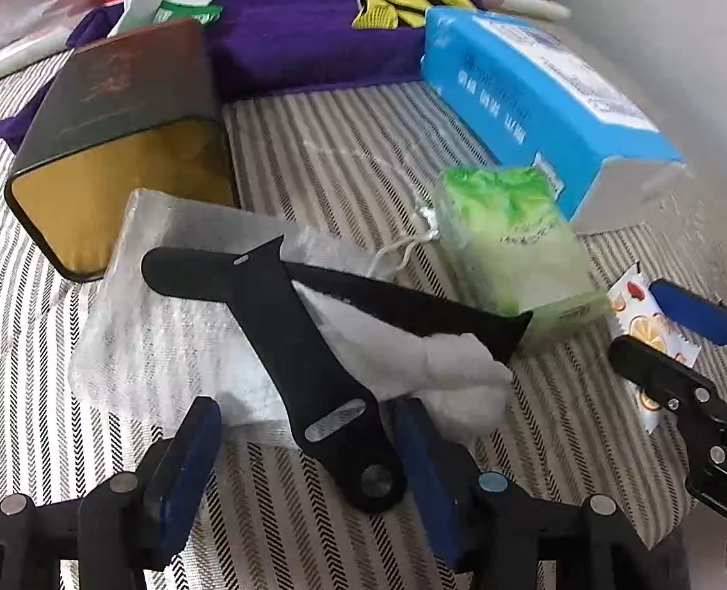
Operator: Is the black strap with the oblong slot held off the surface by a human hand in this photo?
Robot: No, it is not.
Operator: In three-dimensional space, how far apart are the white gauze drawstring pouch located at 159,310 and pixel 524,422? (in inches) Round it. Write numbers in words.
Robot: five inches
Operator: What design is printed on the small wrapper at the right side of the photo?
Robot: The small wrapper is printed with fruit, including orange slices, on a white background.
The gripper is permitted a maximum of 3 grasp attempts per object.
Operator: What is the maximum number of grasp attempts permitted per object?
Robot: 3 grasp attempts
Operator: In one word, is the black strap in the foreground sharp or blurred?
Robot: Sharp
